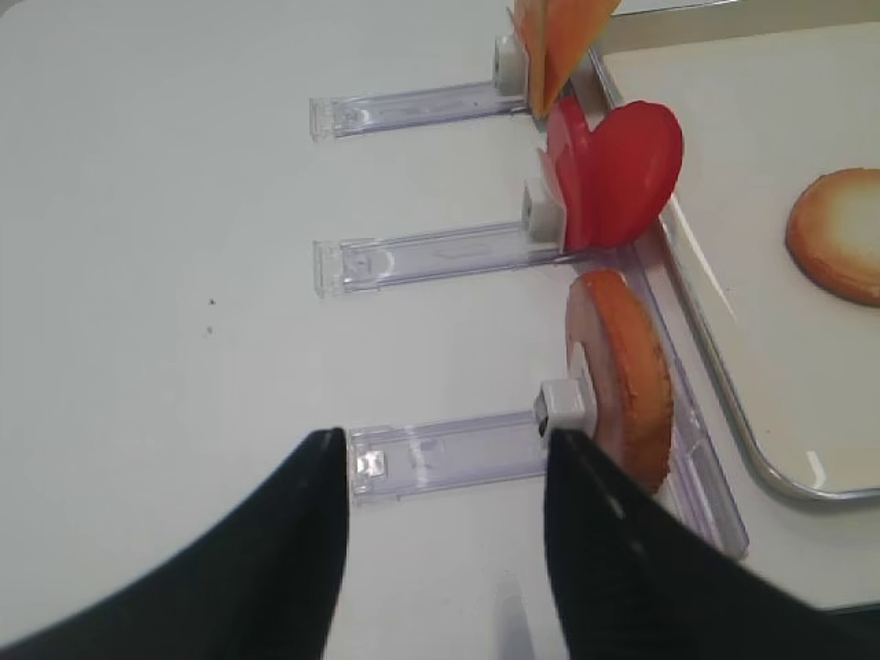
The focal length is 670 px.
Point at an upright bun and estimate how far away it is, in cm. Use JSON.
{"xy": [622, 376], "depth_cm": 24.4}
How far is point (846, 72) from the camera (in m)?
0.464
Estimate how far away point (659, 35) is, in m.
0.503
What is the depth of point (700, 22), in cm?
50.0
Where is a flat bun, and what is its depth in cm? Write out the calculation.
Location: (840, 249)
Edge pixels: (832, 173), (832, 293)
Apparent size = 293 - 173 = 120 px
Real size ~ 7.0 cm
Depth = focal length * real size / apparent size = 670 * 7.0 / 120 = 39.1 cm
